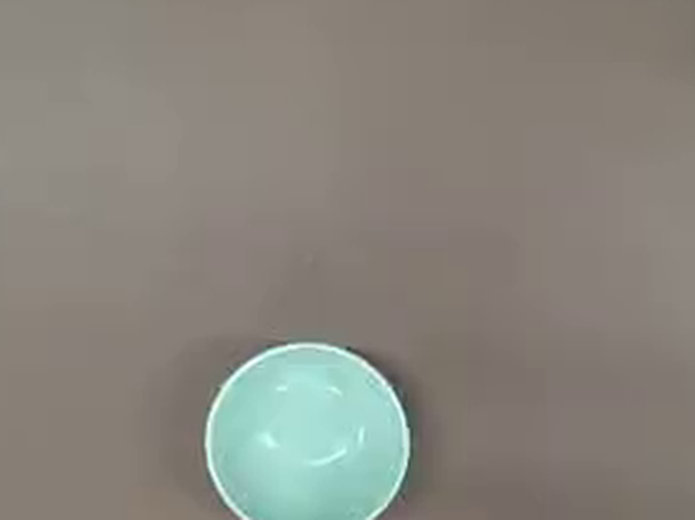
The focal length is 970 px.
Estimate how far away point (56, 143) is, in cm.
60.5
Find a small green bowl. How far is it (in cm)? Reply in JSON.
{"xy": [308, 431], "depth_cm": 62.3}
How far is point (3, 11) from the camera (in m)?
0.594
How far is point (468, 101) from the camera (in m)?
0.599
